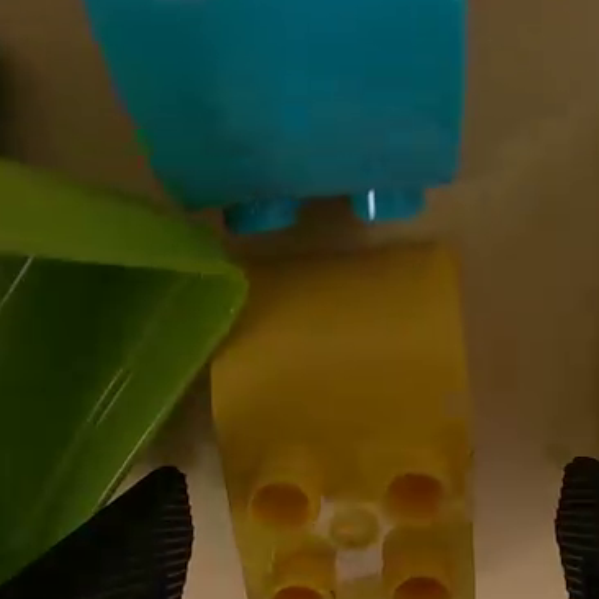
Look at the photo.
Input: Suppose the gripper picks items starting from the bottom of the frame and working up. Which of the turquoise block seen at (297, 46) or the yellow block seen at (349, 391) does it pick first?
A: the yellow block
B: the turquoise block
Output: A
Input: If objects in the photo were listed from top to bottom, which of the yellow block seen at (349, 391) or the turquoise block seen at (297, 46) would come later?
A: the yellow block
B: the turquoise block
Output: A
